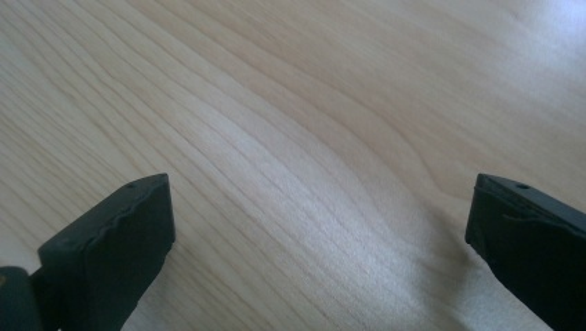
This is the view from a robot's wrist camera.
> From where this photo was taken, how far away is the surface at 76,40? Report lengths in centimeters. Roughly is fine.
Looks like 15 cm.
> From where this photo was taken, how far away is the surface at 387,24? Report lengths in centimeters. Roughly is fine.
Looks like 15 cm.
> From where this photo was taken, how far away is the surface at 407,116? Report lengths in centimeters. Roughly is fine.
Looks like 12 cm.
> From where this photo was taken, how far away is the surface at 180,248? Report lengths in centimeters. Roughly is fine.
Looks like 10 cm.
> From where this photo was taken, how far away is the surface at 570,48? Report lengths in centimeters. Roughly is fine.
Looks like 14 cm.
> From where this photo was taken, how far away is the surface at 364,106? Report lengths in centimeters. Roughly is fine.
Looks like 13 cm.
